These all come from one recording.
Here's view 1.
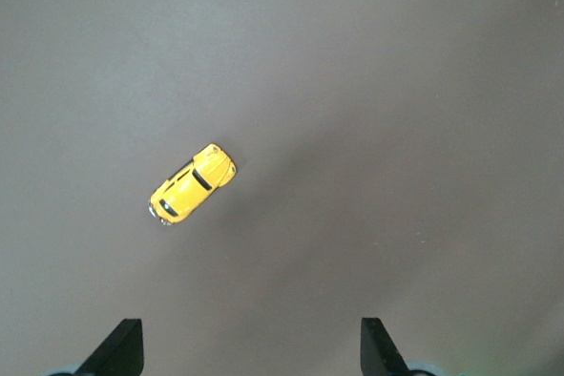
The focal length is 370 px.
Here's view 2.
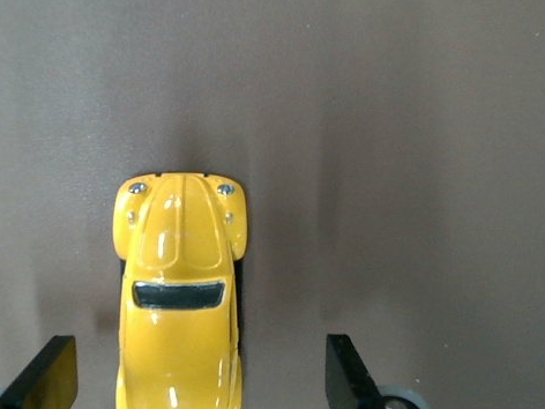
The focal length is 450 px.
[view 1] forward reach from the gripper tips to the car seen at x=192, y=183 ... 25.7 centimeters
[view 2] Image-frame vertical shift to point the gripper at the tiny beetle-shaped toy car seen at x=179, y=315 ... up
